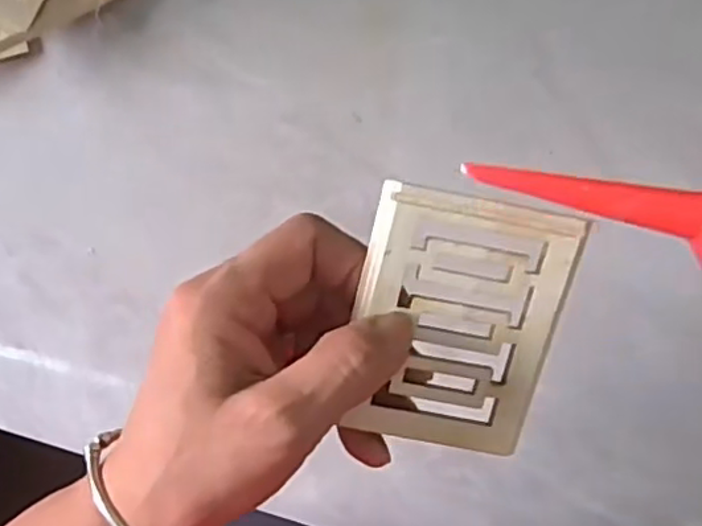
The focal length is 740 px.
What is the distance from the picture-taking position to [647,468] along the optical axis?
0.40 m

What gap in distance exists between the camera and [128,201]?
374mm

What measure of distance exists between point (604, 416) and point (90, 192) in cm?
28.3

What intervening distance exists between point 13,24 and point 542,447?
329mm

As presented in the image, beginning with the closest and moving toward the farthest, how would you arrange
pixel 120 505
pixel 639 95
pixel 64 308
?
1. pixel 120 505
2. pixel 64 308
3. pixel 639 95

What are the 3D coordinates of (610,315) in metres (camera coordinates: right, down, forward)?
(0.122, 0.028, 0.389)

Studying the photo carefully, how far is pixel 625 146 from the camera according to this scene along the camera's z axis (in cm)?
39.6

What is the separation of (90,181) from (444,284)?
210 mm

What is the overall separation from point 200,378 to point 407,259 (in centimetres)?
7.6

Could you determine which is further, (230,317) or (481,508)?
(481,508)

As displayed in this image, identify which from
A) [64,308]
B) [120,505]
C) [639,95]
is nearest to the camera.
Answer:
[120,505]

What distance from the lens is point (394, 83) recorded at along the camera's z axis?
392 mm

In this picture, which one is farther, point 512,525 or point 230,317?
point 512,525

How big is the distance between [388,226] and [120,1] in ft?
0.73

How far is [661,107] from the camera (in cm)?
40.0

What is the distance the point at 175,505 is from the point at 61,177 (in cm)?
21.9

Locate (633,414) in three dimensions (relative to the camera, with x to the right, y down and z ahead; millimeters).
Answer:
(138, 77, 395)

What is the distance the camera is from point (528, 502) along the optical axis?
0.39 meters

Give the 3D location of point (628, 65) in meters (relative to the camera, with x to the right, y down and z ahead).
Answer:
(0.127, -0.091, 0.400)

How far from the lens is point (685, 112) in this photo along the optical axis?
0.40 metres

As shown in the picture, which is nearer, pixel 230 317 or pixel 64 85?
pixel 230 317

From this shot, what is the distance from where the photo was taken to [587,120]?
0.40m

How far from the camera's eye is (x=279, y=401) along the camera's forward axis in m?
0.21
